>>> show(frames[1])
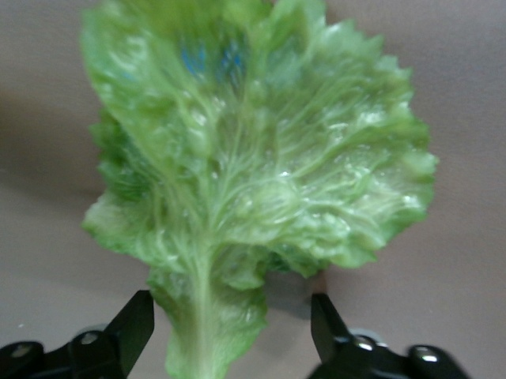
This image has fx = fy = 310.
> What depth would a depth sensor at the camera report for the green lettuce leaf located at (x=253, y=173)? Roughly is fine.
10cm
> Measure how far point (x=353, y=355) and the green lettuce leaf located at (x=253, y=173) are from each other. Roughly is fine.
7cm
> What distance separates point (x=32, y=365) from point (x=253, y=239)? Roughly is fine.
8cm
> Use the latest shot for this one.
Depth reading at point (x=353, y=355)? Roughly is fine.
10cm
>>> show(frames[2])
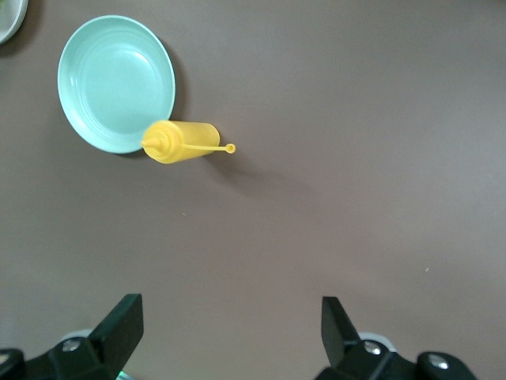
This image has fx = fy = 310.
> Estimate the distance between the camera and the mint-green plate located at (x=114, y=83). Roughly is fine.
48cm
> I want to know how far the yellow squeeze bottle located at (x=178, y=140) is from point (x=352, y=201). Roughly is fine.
26cm
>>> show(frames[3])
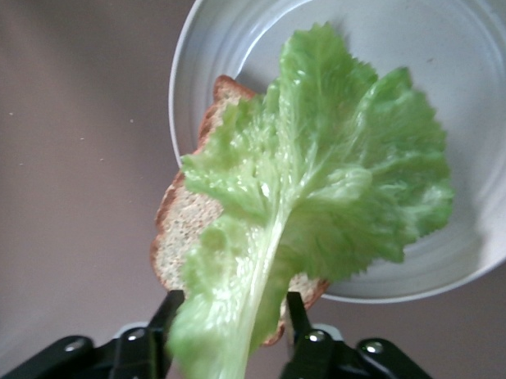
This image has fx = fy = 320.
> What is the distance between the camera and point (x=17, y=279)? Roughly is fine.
44cm
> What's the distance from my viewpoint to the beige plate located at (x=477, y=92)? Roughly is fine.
14cm
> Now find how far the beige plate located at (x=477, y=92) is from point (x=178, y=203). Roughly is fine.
16cm
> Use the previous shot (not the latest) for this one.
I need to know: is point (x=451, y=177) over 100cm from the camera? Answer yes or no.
No
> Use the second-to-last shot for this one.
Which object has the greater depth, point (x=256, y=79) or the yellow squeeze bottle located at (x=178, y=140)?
Point (x=256, y=79)
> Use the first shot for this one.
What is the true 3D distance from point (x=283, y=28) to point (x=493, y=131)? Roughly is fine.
7cm
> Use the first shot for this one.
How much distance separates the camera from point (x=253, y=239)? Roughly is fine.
10cm
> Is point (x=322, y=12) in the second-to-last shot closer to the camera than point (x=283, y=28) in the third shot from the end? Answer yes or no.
No
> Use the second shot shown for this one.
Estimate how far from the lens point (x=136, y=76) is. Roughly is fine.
47cm
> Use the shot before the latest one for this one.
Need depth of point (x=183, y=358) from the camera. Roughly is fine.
56cm
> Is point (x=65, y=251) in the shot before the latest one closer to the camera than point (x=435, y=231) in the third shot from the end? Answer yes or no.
No
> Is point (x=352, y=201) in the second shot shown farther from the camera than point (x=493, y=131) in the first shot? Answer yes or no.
Yes
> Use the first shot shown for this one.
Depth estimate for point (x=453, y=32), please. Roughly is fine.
8cm
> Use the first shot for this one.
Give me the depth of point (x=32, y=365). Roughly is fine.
10cm
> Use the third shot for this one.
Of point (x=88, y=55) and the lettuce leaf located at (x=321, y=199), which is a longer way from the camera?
Point (x=88, y=55)
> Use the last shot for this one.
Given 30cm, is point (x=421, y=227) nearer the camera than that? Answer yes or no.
Yes
